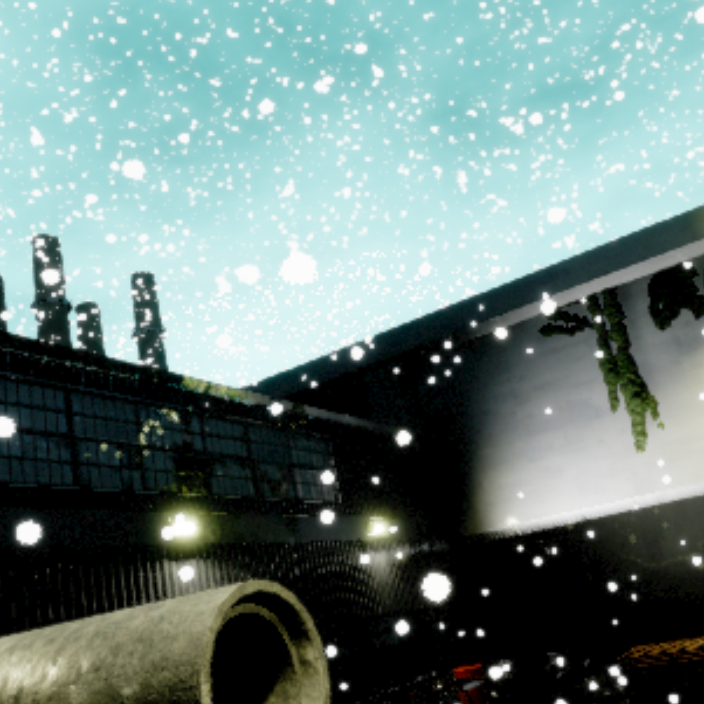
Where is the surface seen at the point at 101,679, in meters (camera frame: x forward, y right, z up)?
(3.70, -1.30, -1.71)

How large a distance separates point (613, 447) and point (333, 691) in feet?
29.4

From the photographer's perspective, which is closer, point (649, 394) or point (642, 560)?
point (649, 394)

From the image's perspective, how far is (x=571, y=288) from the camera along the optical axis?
1806cm

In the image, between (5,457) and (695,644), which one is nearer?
(5,457)

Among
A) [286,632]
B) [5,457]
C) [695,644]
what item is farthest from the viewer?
[695,644]

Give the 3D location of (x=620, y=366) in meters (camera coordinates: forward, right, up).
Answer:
(17.96, 6.34, -0.44)

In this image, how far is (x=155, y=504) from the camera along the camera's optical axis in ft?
35.2

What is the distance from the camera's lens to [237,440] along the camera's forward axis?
13.1 metres

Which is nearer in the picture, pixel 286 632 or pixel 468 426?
pixel 286 632

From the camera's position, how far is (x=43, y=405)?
32.2ft

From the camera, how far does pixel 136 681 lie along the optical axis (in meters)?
3.57

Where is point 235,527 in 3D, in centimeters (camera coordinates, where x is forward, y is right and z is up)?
(1205, -193, -294)

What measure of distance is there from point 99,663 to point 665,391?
1605 centimetres

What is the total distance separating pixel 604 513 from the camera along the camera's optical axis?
67.0ft

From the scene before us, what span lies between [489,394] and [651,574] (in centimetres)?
683

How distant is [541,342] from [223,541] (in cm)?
1062

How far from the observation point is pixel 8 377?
9.48 meters

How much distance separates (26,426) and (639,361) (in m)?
13.8

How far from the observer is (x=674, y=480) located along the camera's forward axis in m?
16.9

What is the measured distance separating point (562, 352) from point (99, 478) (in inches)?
488

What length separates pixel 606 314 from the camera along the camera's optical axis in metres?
18.4

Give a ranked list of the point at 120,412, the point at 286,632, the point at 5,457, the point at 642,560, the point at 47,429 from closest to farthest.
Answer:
the point at 286,632 → the point at 5,457 → the point at 47,429 → the point at 120,412 → the point at 642,560
